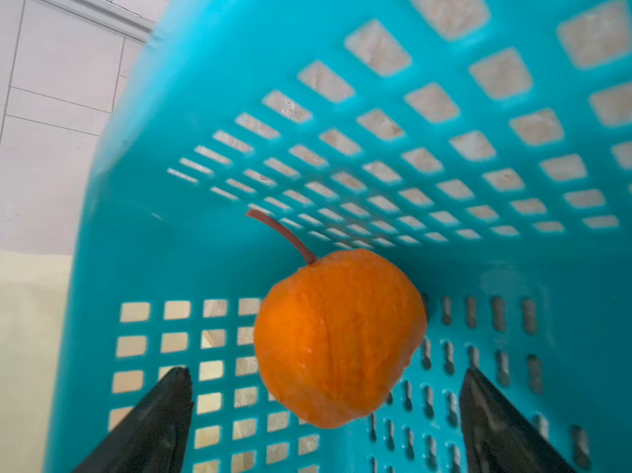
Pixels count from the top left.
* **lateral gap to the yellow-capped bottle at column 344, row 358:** Not found
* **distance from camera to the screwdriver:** No screwdriver in this image
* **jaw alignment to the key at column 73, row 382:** No key visible
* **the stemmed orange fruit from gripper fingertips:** 0.012 m
